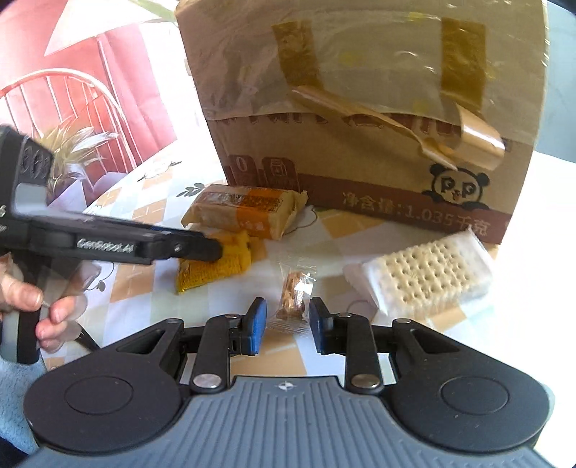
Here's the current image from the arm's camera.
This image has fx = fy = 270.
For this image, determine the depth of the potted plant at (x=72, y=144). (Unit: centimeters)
36.7
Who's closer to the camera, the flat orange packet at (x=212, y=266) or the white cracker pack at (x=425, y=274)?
white cracker pack
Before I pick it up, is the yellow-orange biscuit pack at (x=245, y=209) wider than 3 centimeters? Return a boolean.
true
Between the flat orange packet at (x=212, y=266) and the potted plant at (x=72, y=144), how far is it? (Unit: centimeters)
42.6
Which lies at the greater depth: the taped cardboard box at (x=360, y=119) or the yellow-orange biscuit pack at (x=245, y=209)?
yellow-orange biscuit pack
